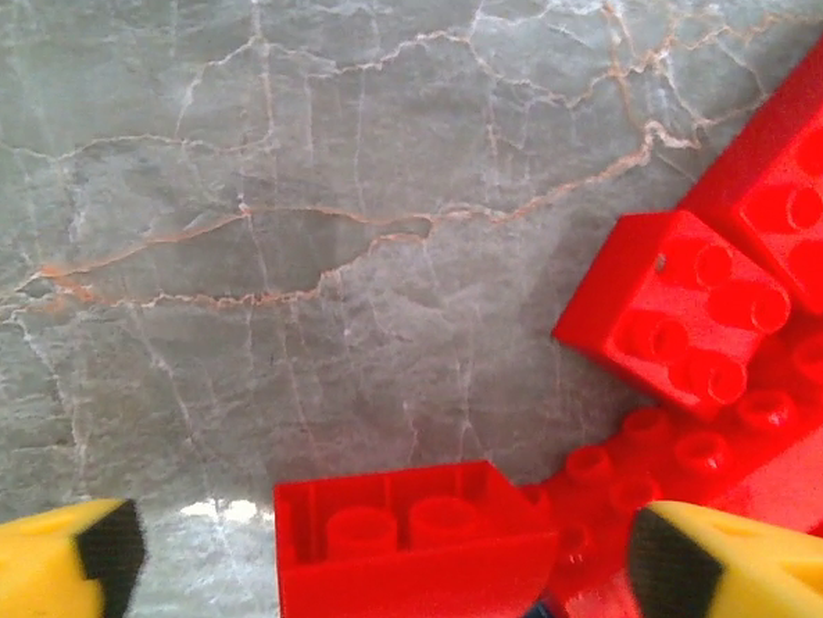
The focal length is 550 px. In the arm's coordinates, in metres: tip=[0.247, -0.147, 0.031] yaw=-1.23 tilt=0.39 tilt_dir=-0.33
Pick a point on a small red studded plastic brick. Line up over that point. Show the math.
Small red studded plastic brick: pixel (358, 525)
Going straight down, the gripper lands at: (385, 527)
Error right in the picture ≈ -0.004 m
Error up in the picture ≈ -0.001 m
Picture right, in the arm's axes = (cos(yaw), sin(yaw)) = (cos(-1.23), sin(-1.23)) = (0.334, -0.942)
Picture up, in the arm's axes = (-sin(yaw), cos(yaw)) = (0.942, 0.334)
Move = error right × picture right + error up × picture up = -0.004 × (0.334, -0.942) + (-0.001) × (0.942, 0.334) = (-0.002, 0.003) m
New position = tip + move = (0.247, -0.147) + (-0.002, 0.003) = (0.245, -0.144) m
Distance to move = √((-0.002)² + 0.003²) = 0.004 m
Lined up before the move (within 0.02 m)? 0.004 < 0.02, so yes
